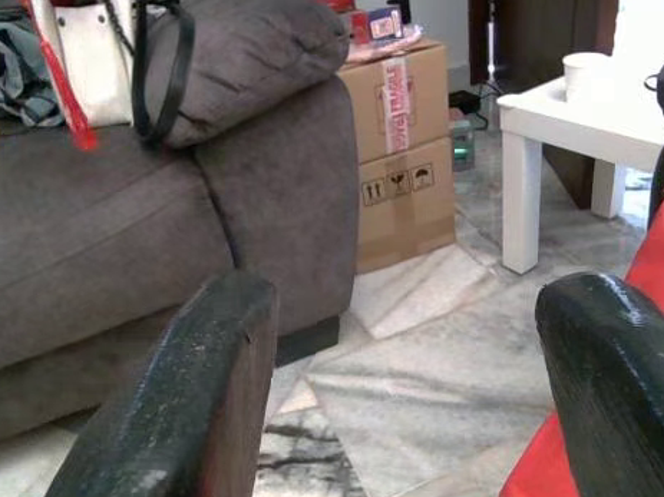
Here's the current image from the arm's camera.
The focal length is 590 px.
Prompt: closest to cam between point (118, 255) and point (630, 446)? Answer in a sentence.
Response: When point (118, 255) and point (630, 446) are compared by distance to the camera, the closer is point (630, 446).

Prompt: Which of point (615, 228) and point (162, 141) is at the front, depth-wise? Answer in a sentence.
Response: Between point (162, 141) and point (615, 228), the nearer to the camera turns out to be point (162, 141).

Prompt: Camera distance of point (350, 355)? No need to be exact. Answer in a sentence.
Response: The distance between the lens and point (350, 355) is 94cm.

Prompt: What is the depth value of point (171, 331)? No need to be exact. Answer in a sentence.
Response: Point (171, 331) lies at roughly 8cm from the camera.

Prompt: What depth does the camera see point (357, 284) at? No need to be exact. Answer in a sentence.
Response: In camera coordinates, point (357, 284) has a depth of 109cm.

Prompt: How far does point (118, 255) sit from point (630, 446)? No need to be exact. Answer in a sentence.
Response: A string stretched from point (630, 446) to point (118, 255) would measure 71cm.

